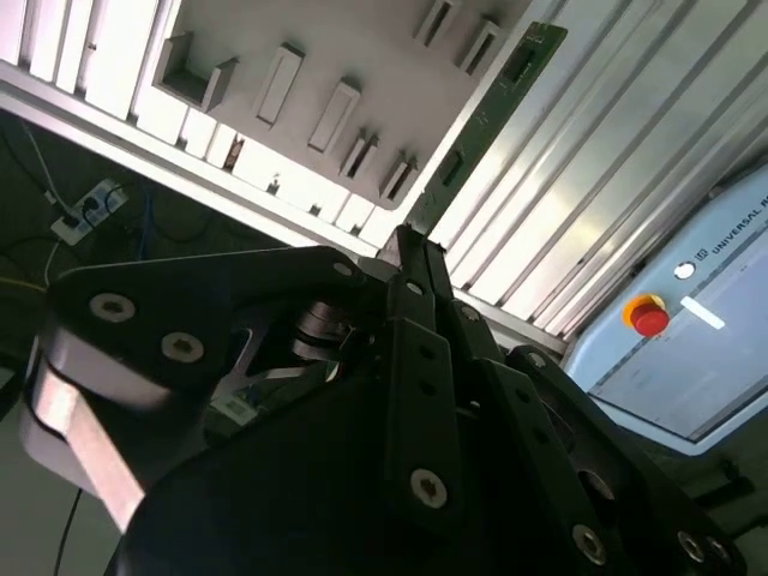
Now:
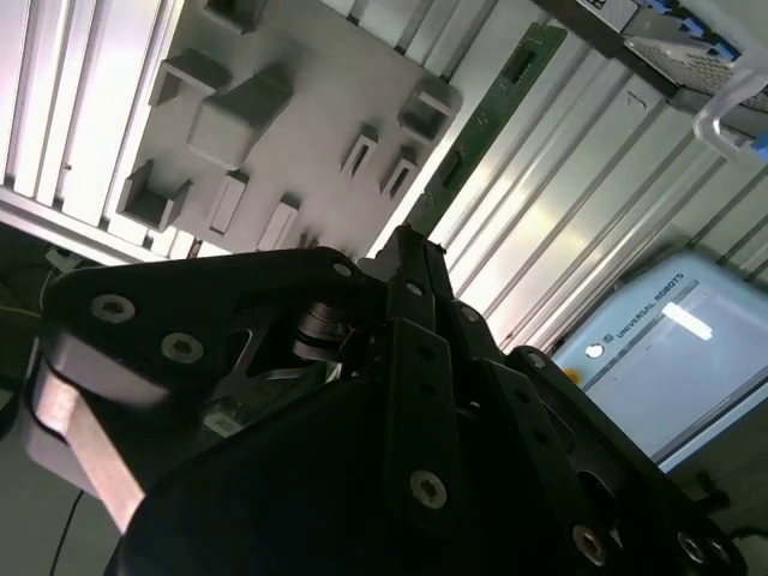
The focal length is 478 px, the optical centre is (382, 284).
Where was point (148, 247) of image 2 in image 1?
[182, 148]
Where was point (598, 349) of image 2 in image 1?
[688, 269]
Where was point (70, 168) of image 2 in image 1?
[94, 48]
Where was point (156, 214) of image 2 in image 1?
[198, 90]
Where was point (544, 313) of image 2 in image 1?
[623, 232]
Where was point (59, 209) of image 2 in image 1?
[81, 98]
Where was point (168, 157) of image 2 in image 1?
[211, 30]
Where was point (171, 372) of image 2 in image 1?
on the gripper
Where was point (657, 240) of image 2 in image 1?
[757, 144]
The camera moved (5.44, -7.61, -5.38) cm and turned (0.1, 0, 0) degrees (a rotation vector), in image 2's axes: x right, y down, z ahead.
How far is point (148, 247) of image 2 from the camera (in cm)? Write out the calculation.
In image 1: (182, 148)
Lens distortion: small
Without the rotation = (182, 148) rotated by (-0.1, 0, 0) degrees = (182, 149)
Shift in y = 149 − 247 = -98 px
Pixels from centre = 149 − 284 = -135 px
Depth = (focal length × move down − pixels from centre × move ahead) ÷ shift = (478 × (-7.61) − (-135) × (-5.38)) ÷ (-98) = (-3637.58 − 726.3) ÷ (-98) = -4363.88 ÷ (-98) = 44.5 cm
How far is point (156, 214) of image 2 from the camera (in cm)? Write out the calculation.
In image 1: (198, 90)
Lens distortion: small
Without the rotation = (198, 90) rotated by (-0.1, 0, 0) degrees = (198, 91)
Shift in y = 91 − 214 = -123 px
Pixels from centre = 91 − 284 = -193 px
Depth = (focal length × move down − pixels from centre × move ahead) ÷ shift = (478 × (-7.61) − (-193) × (-5.38)) ÷ (-123) = (-3637.58 − 1038.34) ÷ (-123) = -4675.92 ÷ (-123) = 38.0 cm
